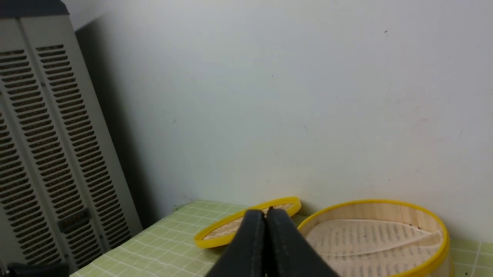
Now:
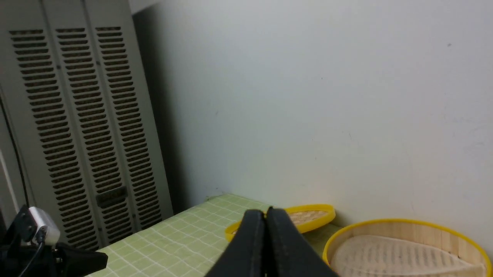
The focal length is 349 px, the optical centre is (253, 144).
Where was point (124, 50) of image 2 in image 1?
[70, 68]
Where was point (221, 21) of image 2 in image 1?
[166, 28]
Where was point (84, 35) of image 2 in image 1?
[25, 57]
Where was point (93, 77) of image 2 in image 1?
[40, 99]
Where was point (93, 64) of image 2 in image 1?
[38, 86]
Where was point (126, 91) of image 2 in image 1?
[77, 110]
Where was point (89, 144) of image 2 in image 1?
[43, 169]
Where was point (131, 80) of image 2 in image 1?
[81, 98]
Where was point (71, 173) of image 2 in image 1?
[27, 202]
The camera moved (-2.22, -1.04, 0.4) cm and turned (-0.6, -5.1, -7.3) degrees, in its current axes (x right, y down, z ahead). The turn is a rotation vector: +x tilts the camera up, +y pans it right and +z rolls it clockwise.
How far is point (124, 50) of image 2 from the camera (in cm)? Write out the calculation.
Match in image 1: (70, 68)
Lens distortion: small
Without the rotation = (70, 68) rotated by (0.6, 5.1, 7.3) degrees = (118, 47)
Shift in x = 118 - 124 = -6 px, too small to triangulate
Depth ≈ 111.9 cm
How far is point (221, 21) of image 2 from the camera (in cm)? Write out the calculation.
Match in image 1: (166, 28)
Lens distortion: small
Without the rotation = (166, 28) rotated by (0.6, 5.1, 7.3) degrees = (213, 18)
Shift in x = 213 - 221 = -8 px, too small to triangulate
Depth ≈ 98.0 cm
